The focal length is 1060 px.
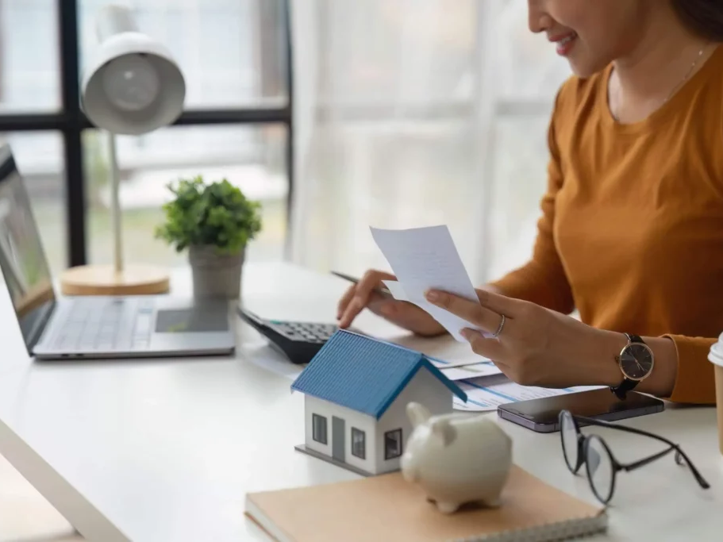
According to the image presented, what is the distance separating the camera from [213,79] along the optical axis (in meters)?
3.05

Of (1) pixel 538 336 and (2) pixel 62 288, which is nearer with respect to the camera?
(1) pixel 538 336

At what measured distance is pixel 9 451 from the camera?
1.18 metres

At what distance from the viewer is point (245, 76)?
310 centimetres

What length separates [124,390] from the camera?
4.36ft

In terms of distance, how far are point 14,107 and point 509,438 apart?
7.47 ft

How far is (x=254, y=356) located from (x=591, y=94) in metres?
0.69

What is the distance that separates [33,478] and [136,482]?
160mm

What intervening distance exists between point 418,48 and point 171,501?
2185 mm

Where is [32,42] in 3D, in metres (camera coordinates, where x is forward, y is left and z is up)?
(2.83, 0.88, 0.61)

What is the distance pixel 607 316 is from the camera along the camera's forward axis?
1608mm

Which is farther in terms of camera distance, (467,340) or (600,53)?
(600,53)

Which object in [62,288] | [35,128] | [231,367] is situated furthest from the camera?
[35,128]

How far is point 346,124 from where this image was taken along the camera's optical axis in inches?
115

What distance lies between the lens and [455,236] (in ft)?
10.3

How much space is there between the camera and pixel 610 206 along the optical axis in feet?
5.15

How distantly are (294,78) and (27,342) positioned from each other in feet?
5.11

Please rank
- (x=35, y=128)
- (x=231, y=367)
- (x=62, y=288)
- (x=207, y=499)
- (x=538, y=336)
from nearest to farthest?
(x=207, y=499) → (x=538, y=336) → (x=231, y=367) → (x=62, y=288) → (x=35, y=128)

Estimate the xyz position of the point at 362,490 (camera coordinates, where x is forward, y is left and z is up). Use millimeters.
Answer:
(927, -1, -193)

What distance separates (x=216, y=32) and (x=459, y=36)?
0.69m

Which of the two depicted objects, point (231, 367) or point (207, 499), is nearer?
point (207, 499)

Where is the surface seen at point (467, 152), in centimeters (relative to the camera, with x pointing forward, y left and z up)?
(310, -31, 35)

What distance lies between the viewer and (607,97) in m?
1.66
